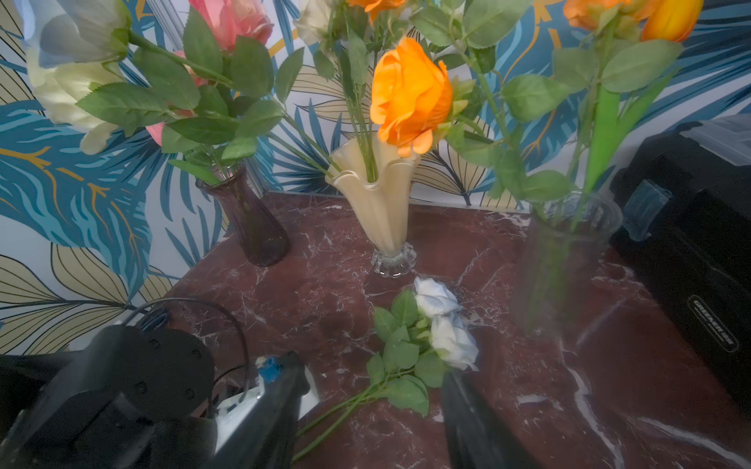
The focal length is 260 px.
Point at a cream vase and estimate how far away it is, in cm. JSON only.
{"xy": [379, 201], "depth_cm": 38.7}
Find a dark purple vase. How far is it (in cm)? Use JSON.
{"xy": [262, 235], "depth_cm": 58.4}
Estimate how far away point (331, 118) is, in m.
0.642
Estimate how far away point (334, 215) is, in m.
0.700
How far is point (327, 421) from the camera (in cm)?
36.7
